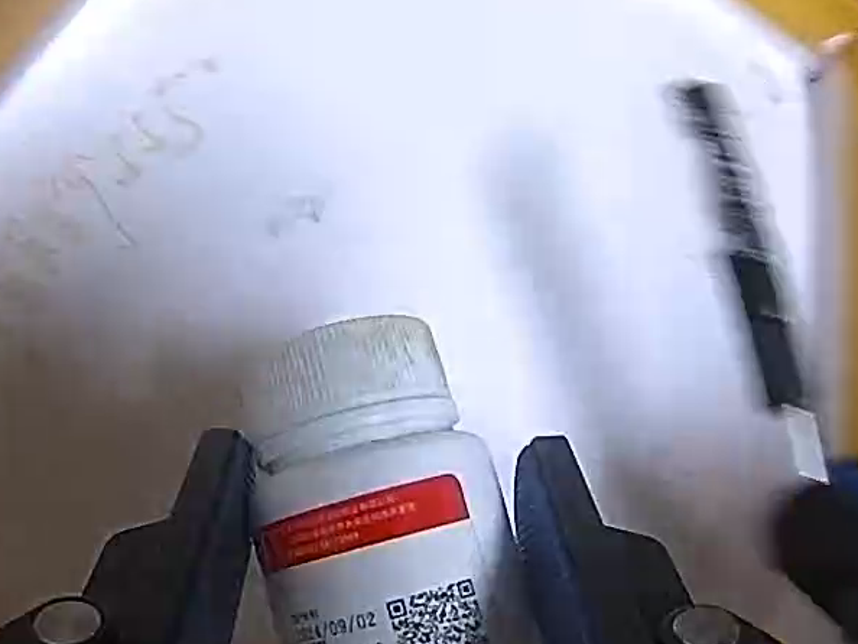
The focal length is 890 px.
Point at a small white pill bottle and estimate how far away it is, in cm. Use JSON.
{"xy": [382, 536], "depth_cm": 9.6}
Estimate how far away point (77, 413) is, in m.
0.16
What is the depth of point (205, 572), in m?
0.09
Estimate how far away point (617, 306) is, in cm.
22.2
